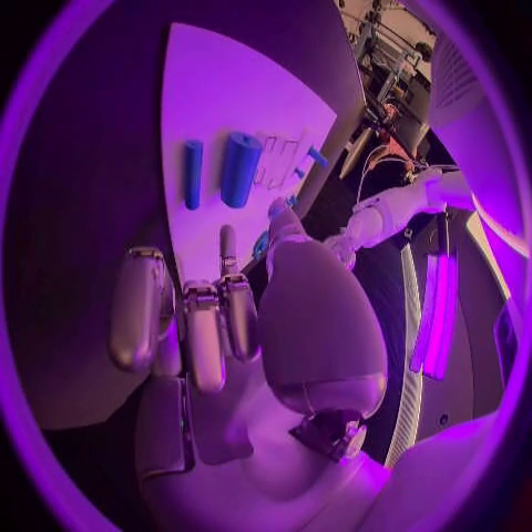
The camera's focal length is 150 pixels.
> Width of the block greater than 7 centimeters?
no
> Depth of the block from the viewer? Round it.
13 centimeters
